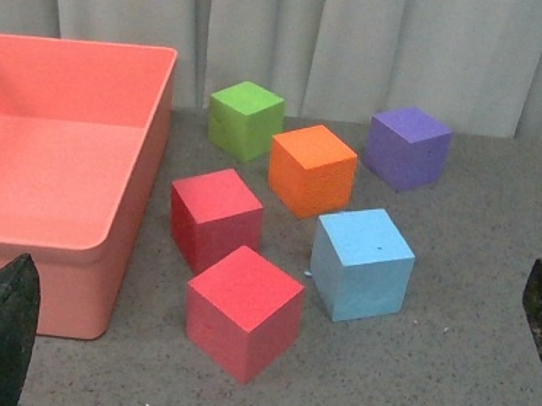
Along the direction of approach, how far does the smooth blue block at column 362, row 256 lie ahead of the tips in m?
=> About 0.264 metres.
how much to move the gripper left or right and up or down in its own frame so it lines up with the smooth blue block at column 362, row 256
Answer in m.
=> Right: 0.094 metres, down: 0.204 metres.
